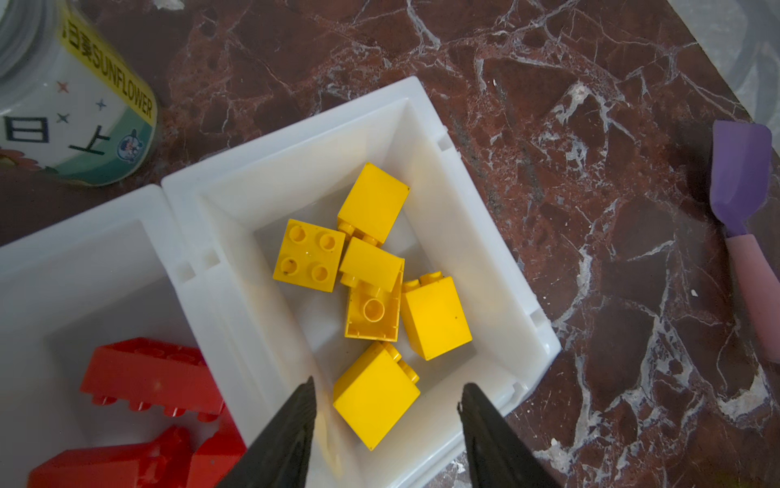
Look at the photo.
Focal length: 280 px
**Question:** What translation of the gripper, in its own frame, lands the fingertips on the yellow lego at x=313, y=245?
**Answer:** 0.039 m to the left, 0.019 m up and 0.072 m forward

**Question:** Camera frame question: should the TCP go up or down to point at the jar?
**Answer:** Up

**Question:** How far forward until the jaws are level with the yellow brick at x=375, y=200?
**Answer:** 0.099 m

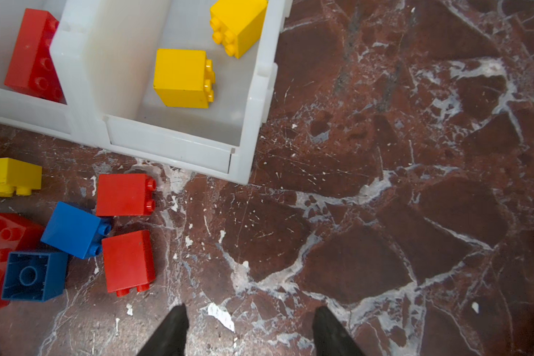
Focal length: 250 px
**Question:** How far forward until the jaws are level with the blue lego at x=75, y=232?
**Answer:** 0.094 m

